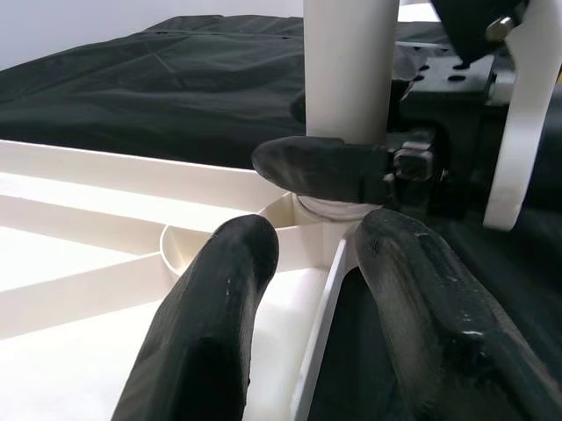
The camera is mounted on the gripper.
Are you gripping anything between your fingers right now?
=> Not clearly; they're open around a white edge
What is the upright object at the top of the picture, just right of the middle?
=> It is a white cylinder that looks like a furniture leg.
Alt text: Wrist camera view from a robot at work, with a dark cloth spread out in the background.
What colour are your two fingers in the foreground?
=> Black
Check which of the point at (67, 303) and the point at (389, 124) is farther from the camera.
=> point at (67, 303)
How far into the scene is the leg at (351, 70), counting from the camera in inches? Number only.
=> 4.7
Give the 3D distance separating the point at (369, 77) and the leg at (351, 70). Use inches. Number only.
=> 0.3
